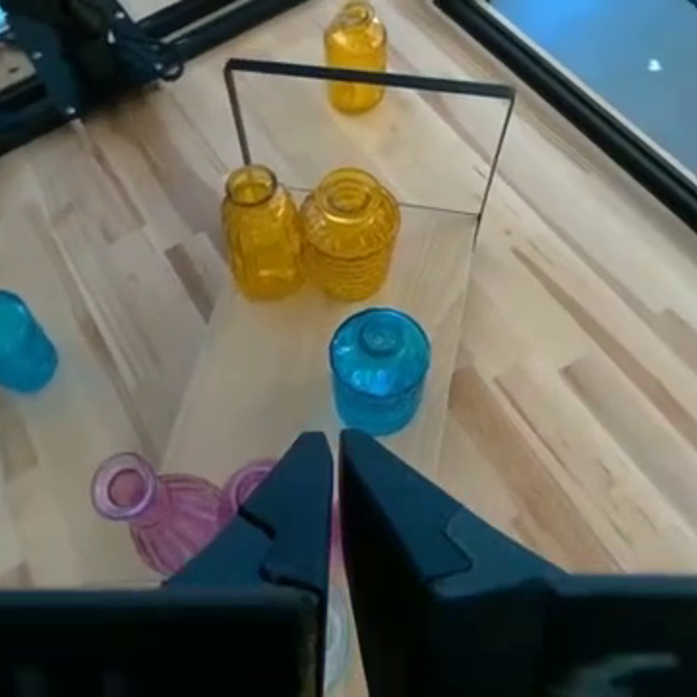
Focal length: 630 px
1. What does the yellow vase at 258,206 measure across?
54 mm.
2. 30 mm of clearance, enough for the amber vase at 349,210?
Nope.
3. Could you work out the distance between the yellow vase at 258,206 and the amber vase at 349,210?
63 mm.
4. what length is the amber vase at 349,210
104 mm.
